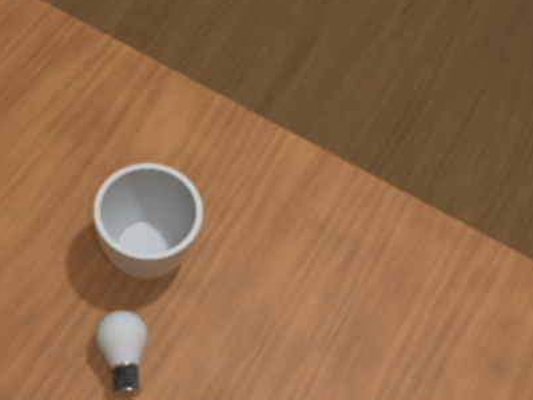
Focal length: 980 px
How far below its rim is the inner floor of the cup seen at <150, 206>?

5.3cm

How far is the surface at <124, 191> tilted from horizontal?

82 degrees

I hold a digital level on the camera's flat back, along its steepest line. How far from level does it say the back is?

30 degrees

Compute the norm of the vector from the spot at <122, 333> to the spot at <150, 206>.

10.0cm

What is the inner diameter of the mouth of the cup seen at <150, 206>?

6.0cm

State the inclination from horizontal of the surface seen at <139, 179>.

86 degrees

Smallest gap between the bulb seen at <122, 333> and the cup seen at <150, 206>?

2.4cm

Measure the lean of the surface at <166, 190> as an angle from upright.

8 degrees

